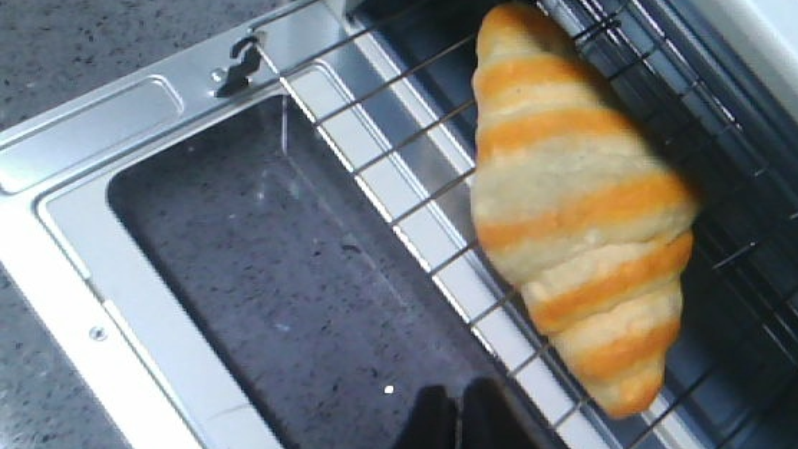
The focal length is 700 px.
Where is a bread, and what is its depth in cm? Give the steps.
Position in the image: (581, 215)
Edge pixels: (473, 77), (675, 336)
Span in pixels = sqrt((675 - 473)^2 + (336 - 77)^2) = 328 px
Real span ≈ 11.9 cm
Distance from the camera = focal length * real span / span in pixels = 700 * 11.9 / 328 = 25.4 cm
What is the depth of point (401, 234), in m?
0.295
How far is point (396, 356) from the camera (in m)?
0.314
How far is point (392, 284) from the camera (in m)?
0.325
